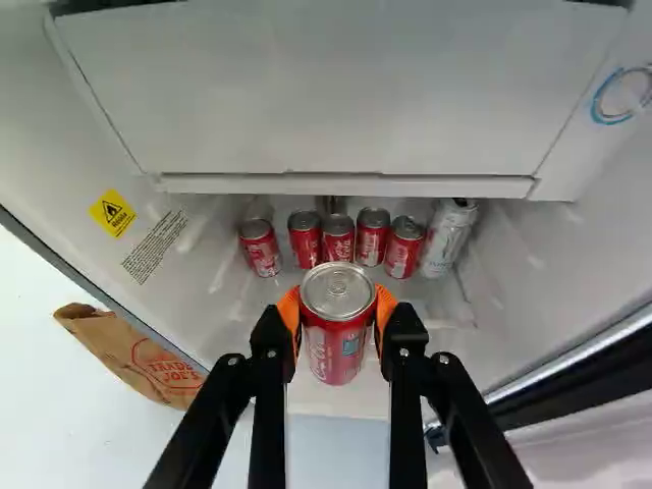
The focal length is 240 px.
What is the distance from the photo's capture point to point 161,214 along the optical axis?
0.24m

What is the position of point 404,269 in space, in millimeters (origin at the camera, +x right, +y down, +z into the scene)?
(116, 25, 414)

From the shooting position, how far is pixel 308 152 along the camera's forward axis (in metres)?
0.18

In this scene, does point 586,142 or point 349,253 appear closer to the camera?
point 586,142

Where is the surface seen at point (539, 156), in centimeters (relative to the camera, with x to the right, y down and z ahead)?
(15.3, -7.4, 18.2)

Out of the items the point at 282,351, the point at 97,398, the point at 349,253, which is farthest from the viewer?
the point at 97,398

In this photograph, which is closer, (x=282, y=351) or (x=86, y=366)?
(x=282, y=351)

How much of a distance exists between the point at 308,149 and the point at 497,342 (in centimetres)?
33.9

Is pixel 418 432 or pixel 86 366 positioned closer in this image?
pixel 418 432

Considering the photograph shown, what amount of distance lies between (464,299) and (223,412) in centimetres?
40.2

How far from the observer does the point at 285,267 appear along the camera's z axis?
46.2 cm

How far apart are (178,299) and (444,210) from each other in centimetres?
35.6

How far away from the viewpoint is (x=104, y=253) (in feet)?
0.62

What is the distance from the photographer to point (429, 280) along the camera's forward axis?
461 mm

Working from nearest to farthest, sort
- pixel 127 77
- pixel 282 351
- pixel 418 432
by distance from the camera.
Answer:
pixel 418 432
pixel 282 351
pixel 127 77

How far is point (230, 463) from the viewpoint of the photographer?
585 millimetres

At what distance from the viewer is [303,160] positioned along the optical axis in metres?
0.19

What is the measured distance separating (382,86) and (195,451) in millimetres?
203

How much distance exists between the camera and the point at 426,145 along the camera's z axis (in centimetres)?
17.8

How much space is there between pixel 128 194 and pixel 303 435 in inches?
26.28

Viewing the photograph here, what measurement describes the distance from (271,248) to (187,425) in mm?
324

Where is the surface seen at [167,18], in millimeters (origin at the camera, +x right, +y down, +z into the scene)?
(-94, -131, 130)

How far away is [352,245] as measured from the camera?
1.325 feet
